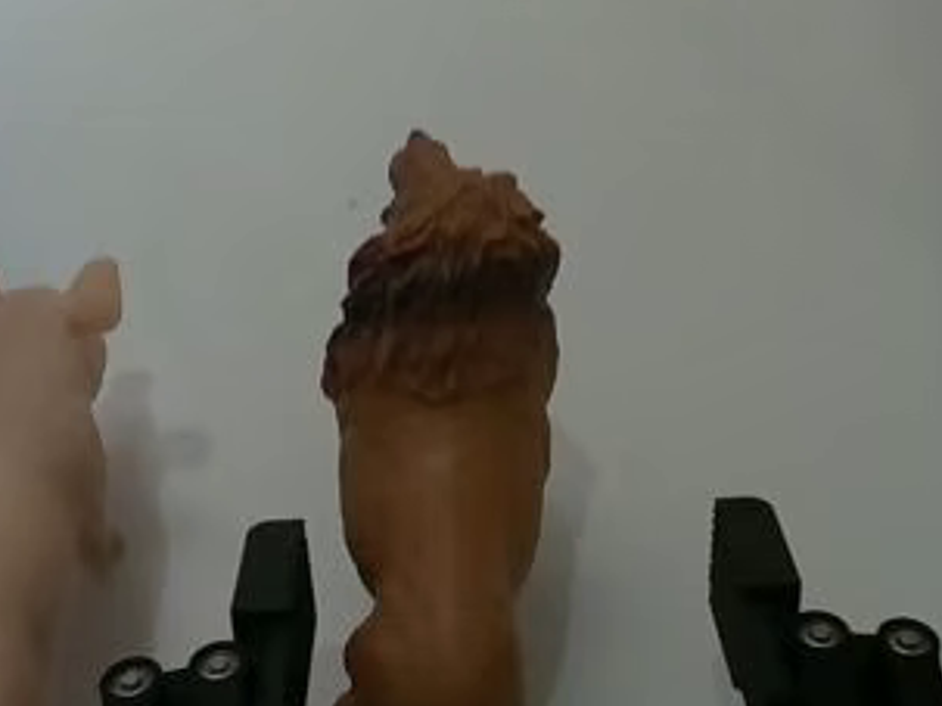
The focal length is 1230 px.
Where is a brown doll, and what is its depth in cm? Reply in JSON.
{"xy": [443, 346], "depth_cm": 16.1}
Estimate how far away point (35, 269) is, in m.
0.251
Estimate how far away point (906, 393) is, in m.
0.240
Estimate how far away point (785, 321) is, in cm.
25.0
